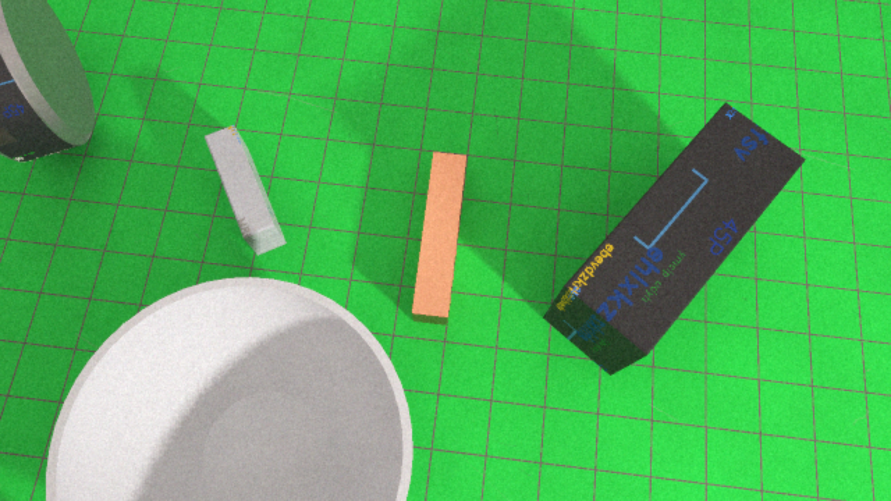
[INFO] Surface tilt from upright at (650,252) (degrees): 90
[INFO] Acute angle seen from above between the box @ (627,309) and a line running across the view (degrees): 48
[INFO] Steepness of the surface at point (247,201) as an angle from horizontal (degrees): 0
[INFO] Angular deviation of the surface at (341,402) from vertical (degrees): 50
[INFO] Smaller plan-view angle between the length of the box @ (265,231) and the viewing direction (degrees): 26
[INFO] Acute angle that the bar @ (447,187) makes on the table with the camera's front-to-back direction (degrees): 6
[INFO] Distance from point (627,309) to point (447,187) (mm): 107
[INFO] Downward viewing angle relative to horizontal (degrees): 72
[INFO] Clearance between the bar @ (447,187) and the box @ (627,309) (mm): 45
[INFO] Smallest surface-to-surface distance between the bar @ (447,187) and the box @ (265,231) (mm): 67
